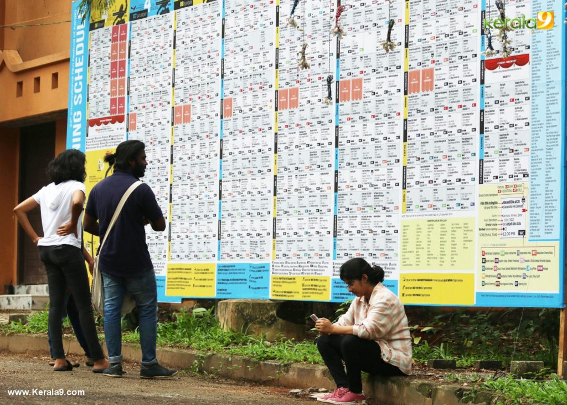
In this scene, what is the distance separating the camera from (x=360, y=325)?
11.0 metres

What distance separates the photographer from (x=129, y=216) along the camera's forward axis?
488 inches

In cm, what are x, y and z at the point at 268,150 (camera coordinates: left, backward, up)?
(14, -1569, 48)

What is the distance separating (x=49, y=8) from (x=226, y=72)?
954 centimetres

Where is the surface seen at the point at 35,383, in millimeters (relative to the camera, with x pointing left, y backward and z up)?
(1665, -11406, -1212)

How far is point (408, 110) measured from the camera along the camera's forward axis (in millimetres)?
13656

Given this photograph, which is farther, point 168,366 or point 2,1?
point 2,1

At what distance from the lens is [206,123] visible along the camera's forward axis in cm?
1686

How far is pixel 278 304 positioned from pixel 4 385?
16.2 ft

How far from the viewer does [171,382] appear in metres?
12.5

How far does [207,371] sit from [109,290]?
1891 millimetres

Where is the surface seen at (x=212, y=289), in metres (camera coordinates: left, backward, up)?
(0.67, -16.25, -0.83)

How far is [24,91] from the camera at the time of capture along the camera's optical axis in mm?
24750

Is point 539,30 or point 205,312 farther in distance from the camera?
point 205,312

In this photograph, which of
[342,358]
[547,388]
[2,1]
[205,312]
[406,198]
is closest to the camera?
[547,388]

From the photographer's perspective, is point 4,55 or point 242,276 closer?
point 242,276

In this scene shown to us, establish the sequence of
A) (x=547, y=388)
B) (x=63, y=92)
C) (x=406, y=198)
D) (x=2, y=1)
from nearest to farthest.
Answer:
(x=547, y=388), (x=406, y=198), (x=63, y=92), (x=2, y=1)

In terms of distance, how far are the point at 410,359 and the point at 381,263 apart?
2574 mm

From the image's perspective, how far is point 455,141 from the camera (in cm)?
1301

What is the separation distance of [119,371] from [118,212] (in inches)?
46.1

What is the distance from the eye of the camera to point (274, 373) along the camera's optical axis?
515 inches

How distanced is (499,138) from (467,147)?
43 centimetres

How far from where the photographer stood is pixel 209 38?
17016 millimetres
